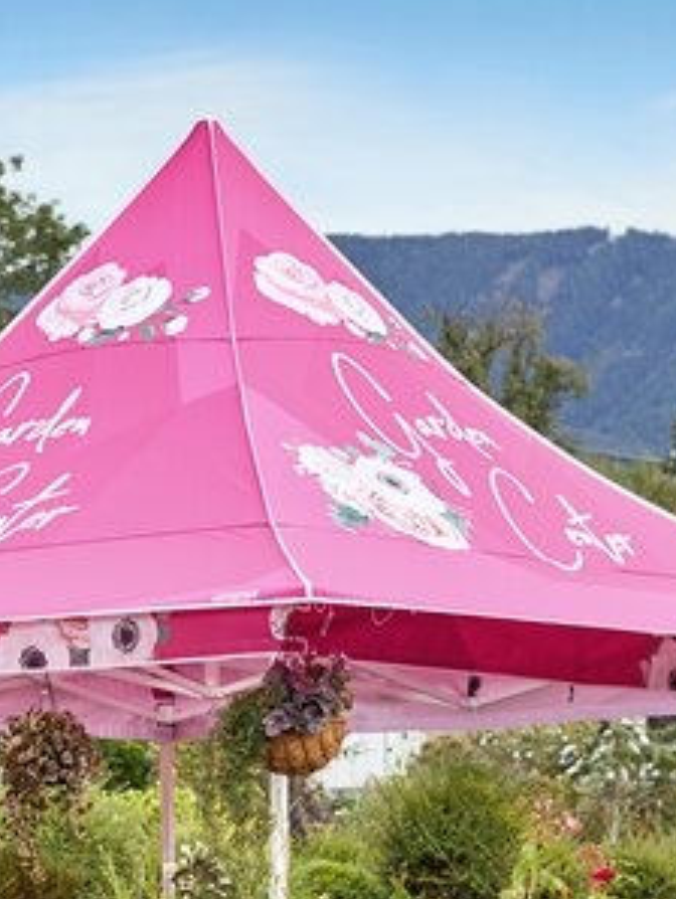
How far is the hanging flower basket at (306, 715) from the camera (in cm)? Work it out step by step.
Edge pixels: (306, 652), (306, 778)
Real size ~ 36.7 cm
Size in the image = 778 - 652 = 126 px
Focal length ~ 2990 px
Distance from the camera = focal length * real size / size in the image = 2990 * 36.7 / 126 = 870.9 cm
